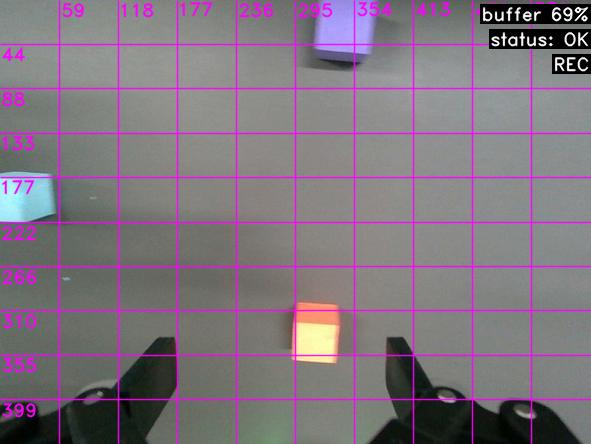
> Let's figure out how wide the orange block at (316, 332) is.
I'd estimate 2.6 inches.
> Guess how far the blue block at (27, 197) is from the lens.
It's about 19.8 inches away.
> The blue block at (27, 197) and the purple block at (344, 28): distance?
19.1 inches or so.
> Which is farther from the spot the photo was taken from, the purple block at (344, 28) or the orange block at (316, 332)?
The more distant is the orange block.
